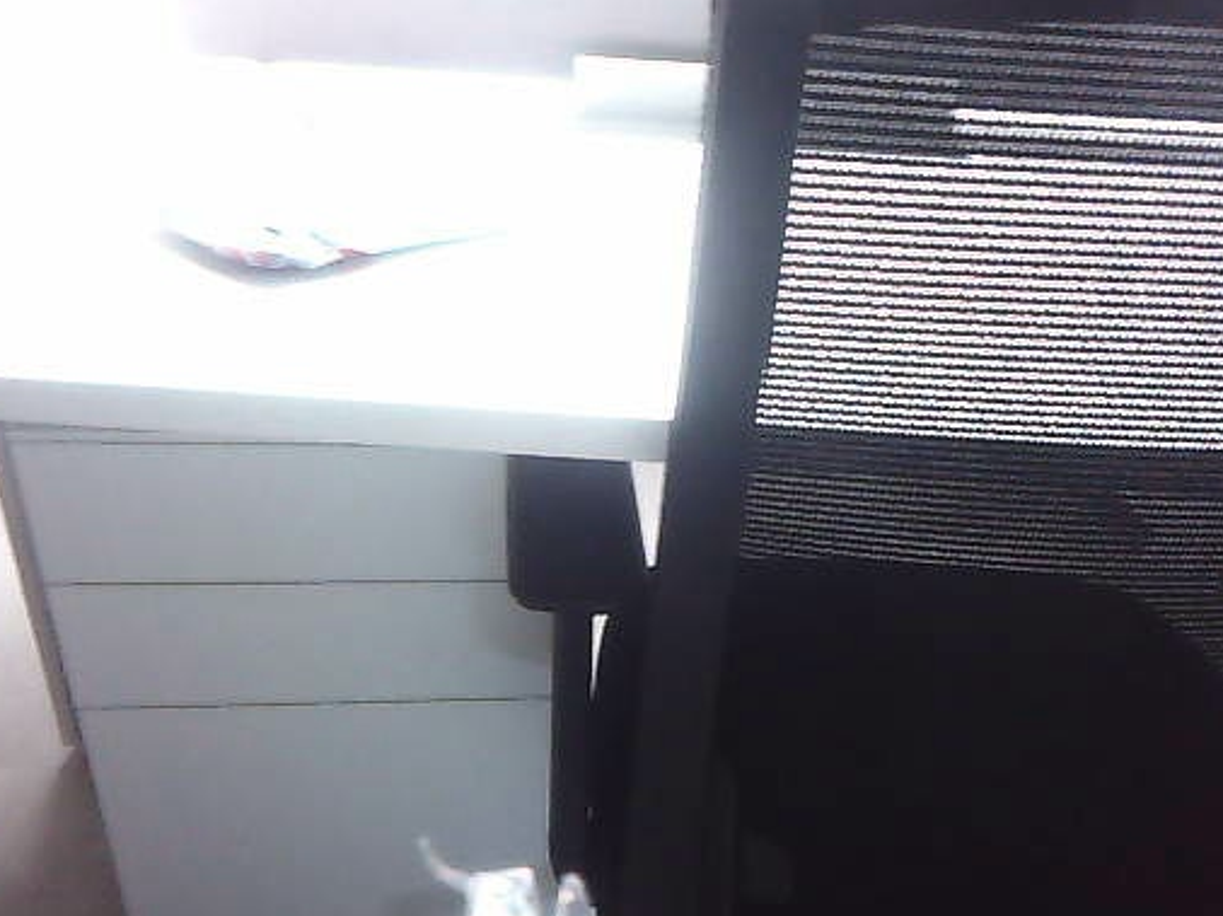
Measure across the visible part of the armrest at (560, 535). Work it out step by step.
Physical size ≈ 7.6 cm
Endpoints: (508, 535), (639, 535)
Size in the image = 639 − 508 = 131 px
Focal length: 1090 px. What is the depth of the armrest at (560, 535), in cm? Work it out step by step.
Distance = focal length × physical size ÷ size in the image = 1090 × 7.6 ÷ 131 = 63.2 cm
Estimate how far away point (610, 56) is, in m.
1.102
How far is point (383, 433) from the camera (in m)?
0.538
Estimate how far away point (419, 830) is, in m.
1.019
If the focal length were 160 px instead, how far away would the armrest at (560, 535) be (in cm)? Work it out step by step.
Distance = focal length × physical size ÷ size in the image = 160 × 7.6 ÷ 131 = 9.3 cm
